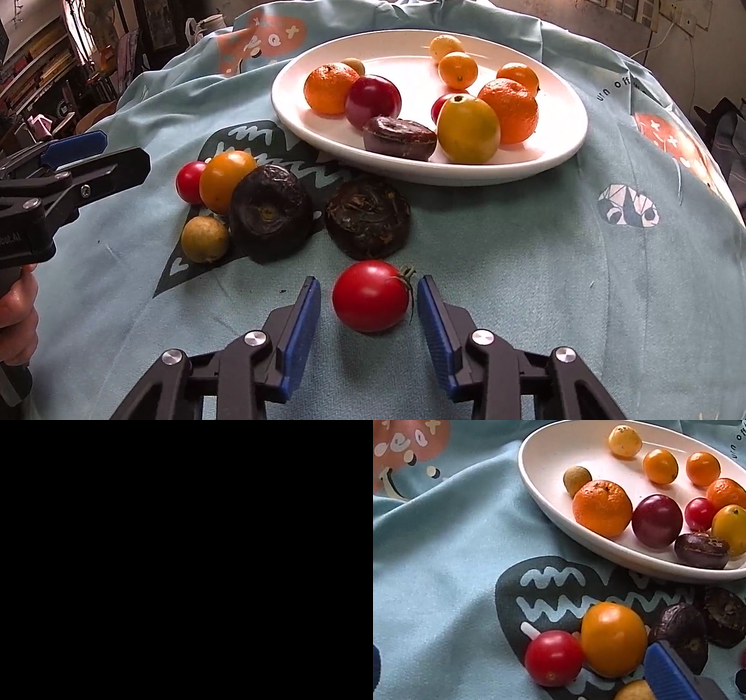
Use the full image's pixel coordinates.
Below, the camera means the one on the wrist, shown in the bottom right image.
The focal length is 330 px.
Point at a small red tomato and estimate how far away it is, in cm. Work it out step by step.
Location: (554, 658)
Edge pixels: (523, 658), (584, 658)
Apparent size = 584 − 523 = 61 px
Real size ≈ 3.0 cm
Distance from the camera = focal length × real size ÷ apparent size = 330 × 3.0 ÷ 61 = 16.2 cm
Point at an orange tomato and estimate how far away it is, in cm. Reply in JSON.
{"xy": [614, 639], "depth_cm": 15.4}
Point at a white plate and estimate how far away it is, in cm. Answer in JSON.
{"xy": [543, 466], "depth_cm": 29.7}
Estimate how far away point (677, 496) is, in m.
0.288
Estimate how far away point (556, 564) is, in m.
0.212
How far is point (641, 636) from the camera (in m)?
0.157
